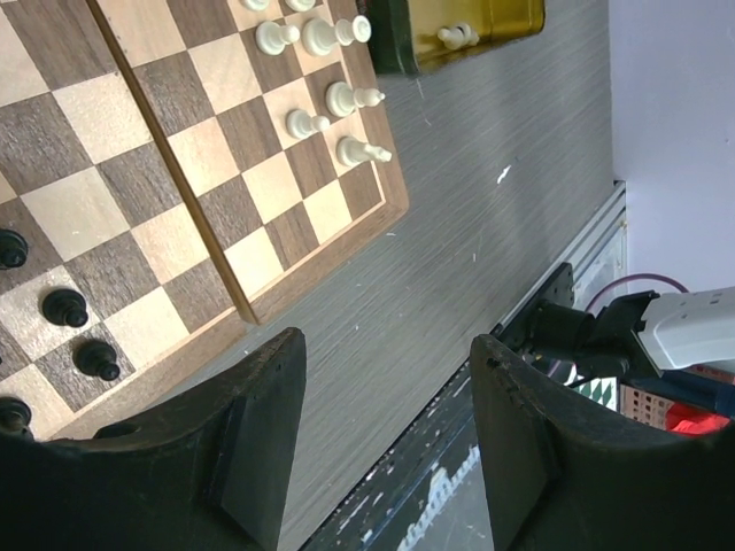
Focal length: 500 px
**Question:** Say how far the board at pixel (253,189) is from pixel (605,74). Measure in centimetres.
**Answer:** 55.1 cm

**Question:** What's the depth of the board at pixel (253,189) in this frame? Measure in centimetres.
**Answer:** 26.7 cm

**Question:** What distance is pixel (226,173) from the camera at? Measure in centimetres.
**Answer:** 25.5 cm

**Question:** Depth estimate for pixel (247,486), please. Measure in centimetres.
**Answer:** 9.1 cm

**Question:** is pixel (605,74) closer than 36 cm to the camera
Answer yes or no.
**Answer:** no

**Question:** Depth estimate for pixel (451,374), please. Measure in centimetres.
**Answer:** 49.0 cm

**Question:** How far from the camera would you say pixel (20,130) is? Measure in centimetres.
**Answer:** 19.3 cm

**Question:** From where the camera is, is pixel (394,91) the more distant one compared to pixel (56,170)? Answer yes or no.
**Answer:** yes

